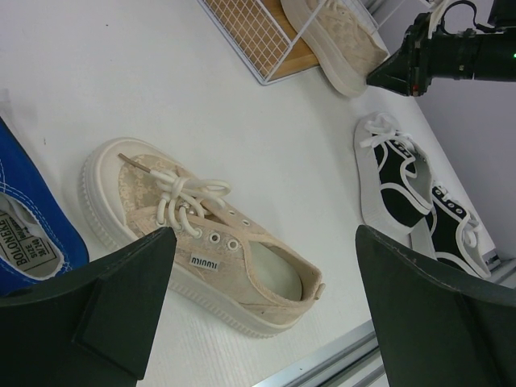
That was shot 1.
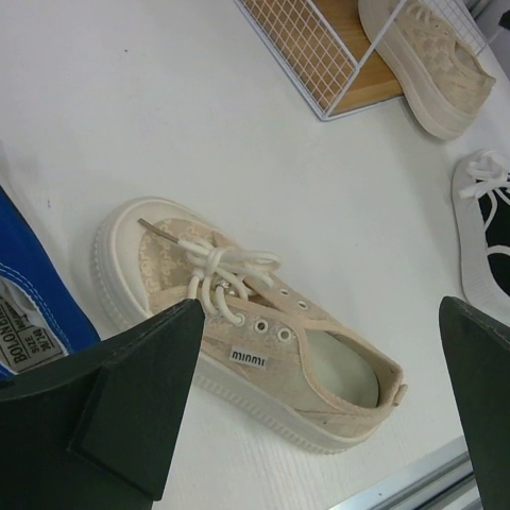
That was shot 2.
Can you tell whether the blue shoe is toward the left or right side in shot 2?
Left

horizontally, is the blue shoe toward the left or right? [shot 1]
Left

